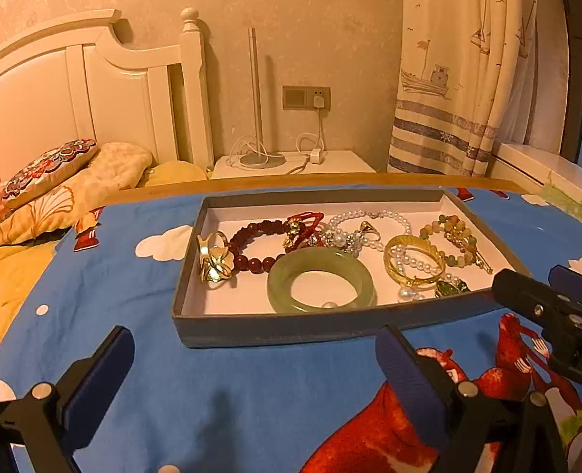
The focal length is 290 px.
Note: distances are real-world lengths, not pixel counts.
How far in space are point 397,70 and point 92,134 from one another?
1.189 m

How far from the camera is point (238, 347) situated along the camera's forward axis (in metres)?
0.180

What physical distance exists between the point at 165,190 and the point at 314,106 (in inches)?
30.52

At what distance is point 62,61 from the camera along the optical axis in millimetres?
688

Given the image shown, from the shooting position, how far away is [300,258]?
0.237 m

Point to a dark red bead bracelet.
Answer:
[256, 243]

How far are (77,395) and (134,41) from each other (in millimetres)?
1142

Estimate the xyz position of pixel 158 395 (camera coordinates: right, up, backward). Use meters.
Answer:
(-0.077, -0.096, -0.144)

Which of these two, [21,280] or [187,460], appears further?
[21,280]

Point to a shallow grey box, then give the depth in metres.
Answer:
(303, 329), 0.176 metres

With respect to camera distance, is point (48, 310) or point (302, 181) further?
point (302, 181)

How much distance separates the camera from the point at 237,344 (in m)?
0.178

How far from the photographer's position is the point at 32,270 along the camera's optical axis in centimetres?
47.8

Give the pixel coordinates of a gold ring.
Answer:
[214, 262]

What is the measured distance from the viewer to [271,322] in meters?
0.170

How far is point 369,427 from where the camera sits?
5.27 inches

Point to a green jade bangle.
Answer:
(320, 280)

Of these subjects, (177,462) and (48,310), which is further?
(48,310)

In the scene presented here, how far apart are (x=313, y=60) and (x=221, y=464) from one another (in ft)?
3.605

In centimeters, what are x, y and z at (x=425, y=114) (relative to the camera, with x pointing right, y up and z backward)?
(39.5, 34.8, -73.5)

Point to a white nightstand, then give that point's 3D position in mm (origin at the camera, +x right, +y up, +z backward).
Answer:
(294,164), at (13, 230, -927)

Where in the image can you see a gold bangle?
[413,260]

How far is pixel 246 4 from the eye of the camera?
2.532ft
